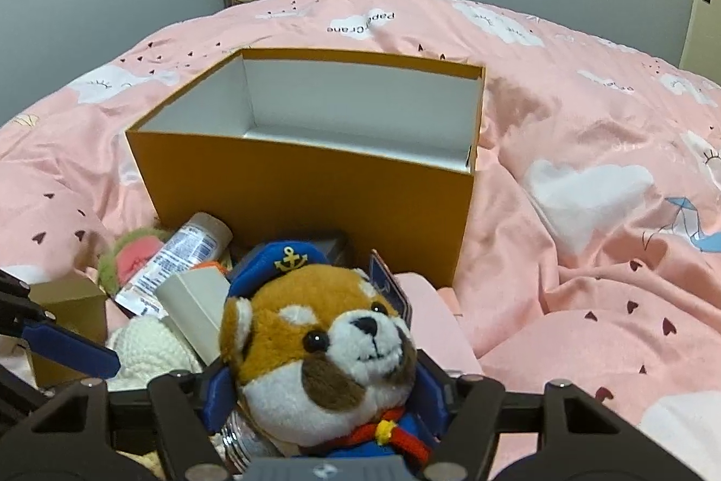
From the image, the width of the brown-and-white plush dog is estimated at 5.5 cm.
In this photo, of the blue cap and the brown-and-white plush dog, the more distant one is the blue cap.
